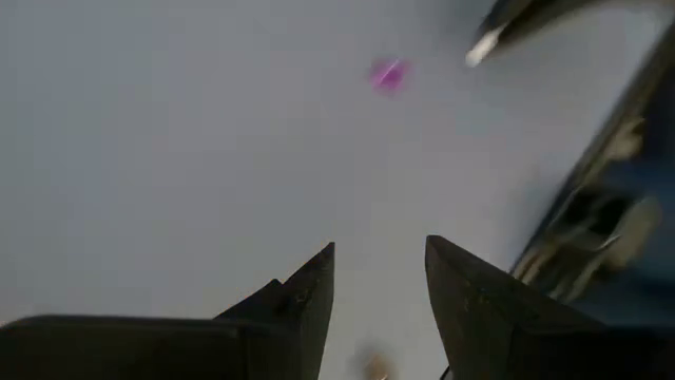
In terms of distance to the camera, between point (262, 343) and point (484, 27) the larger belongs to point (484, 27).
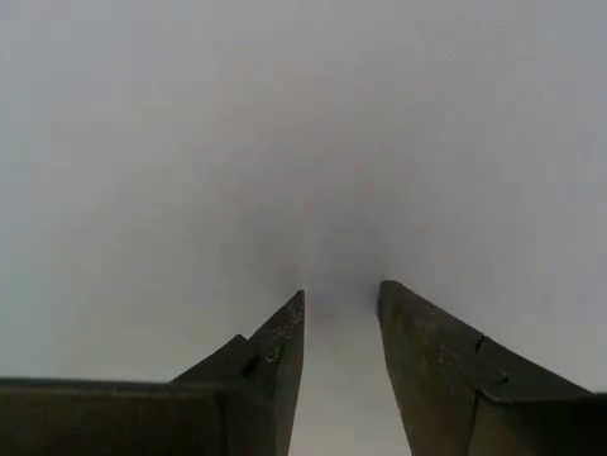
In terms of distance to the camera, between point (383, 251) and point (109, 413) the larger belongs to point (383, 251).
